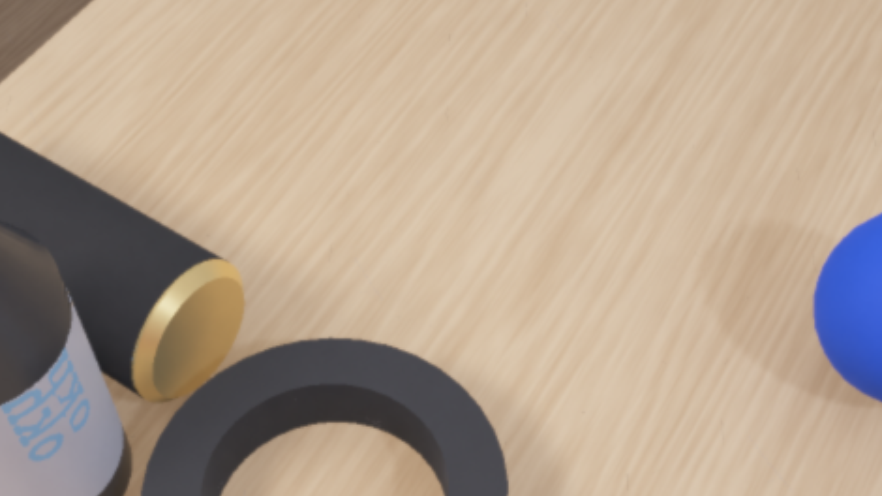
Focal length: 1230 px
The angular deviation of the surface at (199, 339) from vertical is 0 deg.
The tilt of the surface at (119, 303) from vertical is 58 deg.
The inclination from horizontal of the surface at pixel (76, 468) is 90 deg.
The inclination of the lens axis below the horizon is 50 deg.
